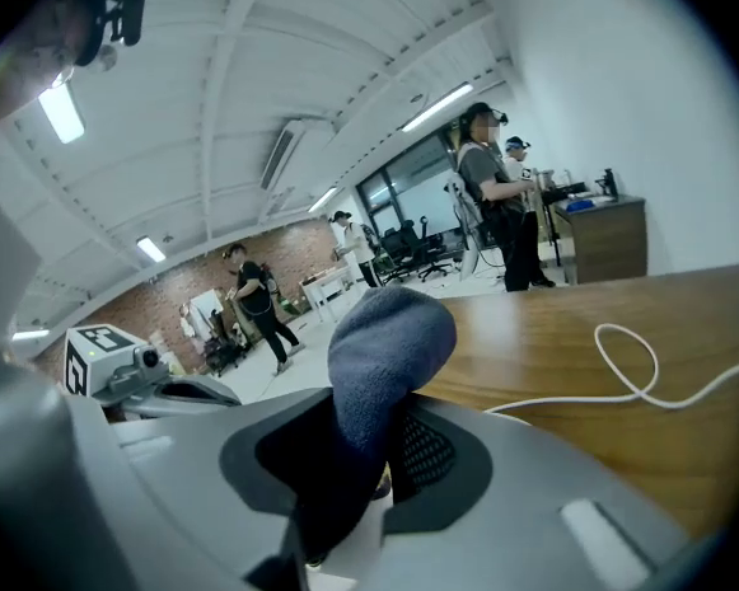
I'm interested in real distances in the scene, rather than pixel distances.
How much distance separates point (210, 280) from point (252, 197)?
208.0 cm

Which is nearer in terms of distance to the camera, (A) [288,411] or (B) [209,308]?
(A) [288,411]

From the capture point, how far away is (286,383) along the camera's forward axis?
1953 mm

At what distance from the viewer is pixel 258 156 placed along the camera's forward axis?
233.9 centimetres

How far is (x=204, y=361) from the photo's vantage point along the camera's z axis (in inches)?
125.88

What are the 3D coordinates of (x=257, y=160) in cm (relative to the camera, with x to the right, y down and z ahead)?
(-174.9, -214.8, 241.5)

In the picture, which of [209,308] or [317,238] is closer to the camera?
[209,308]

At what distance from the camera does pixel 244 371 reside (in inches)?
105.26

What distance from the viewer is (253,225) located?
4.33 m

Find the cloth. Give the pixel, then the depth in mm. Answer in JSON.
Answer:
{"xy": [379, 353], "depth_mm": 84}

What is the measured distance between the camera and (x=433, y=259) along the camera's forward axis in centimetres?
323.5

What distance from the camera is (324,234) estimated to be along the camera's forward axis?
567.9cm

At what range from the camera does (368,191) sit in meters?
4.77

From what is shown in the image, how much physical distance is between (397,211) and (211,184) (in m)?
3.90

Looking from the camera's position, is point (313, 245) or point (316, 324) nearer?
point (316, 324)

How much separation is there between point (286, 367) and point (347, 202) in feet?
14.51

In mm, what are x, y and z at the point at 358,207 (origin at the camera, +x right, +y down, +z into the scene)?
(-292, -2333, 4856)

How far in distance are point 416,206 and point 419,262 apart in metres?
1.73
